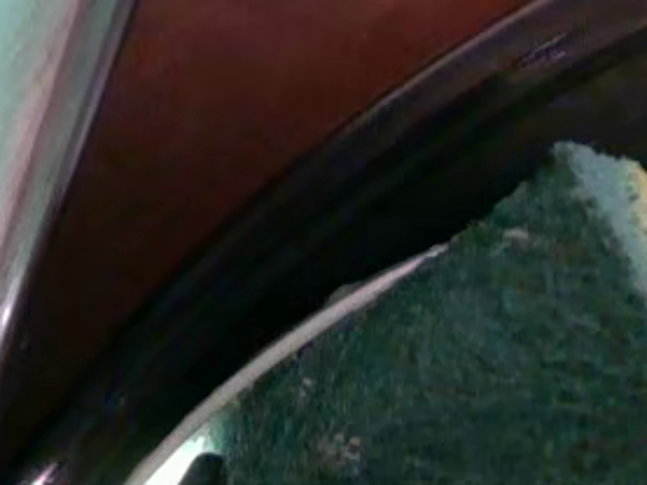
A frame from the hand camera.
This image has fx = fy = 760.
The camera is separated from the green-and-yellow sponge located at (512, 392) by 8.5cm.
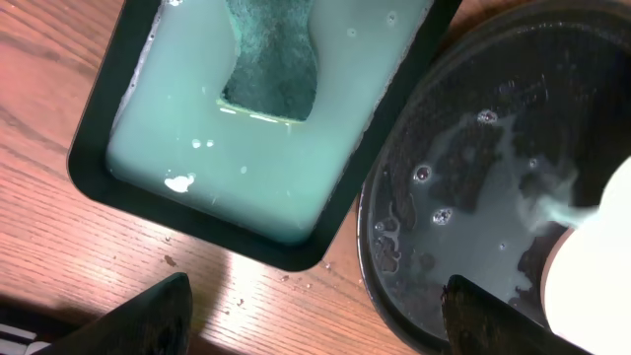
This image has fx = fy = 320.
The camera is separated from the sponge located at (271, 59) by 22.8cm.
